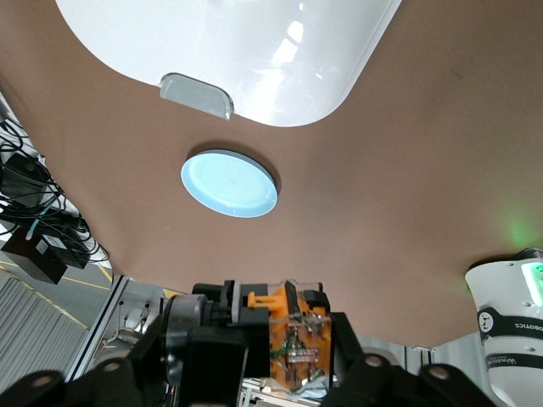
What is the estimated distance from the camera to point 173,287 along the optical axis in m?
1.240

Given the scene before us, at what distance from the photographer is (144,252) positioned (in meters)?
1.025

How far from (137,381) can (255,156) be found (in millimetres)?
478

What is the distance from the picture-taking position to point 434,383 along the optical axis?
96mm

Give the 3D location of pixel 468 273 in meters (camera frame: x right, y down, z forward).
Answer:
(0.416, 0.146, 0.693)

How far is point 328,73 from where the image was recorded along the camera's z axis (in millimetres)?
251

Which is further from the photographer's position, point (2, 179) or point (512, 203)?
point (2, 179)

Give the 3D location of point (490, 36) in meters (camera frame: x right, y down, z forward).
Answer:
(0.227, -0.176, 0.340)

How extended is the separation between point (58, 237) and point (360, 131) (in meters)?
0.968

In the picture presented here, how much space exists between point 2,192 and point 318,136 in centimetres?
81.7

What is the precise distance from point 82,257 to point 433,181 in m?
1.110

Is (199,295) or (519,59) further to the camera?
(519,59)

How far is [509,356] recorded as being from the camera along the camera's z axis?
56.3 cm

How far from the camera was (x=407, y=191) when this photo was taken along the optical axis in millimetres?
555

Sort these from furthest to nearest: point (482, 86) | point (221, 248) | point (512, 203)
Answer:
point (221, 248) > point (512, 203) > point (482, 86)

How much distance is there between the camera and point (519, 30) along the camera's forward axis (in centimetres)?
33.1

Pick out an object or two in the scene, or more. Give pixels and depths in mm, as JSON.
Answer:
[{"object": "blue plate", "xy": [230, 183], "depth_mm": 632}, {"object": "box", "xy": [255, 59], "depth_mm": 252}]

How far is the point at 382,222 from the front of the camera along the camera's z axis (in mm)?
641
